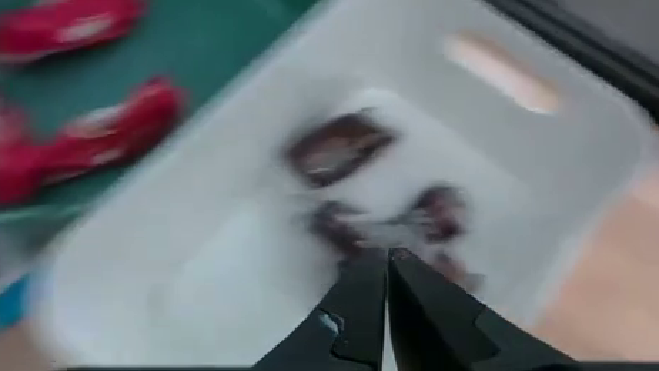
1. Now find how far the white basket located at (253,226) is from the point at (509,127).
0.134 meters
2. Which of the point at (629,291) and the point at (435,4) is the camera farther from?
the point at (629,291)
3. From the camera, how far is the point at (632,244)?
0.247 meters
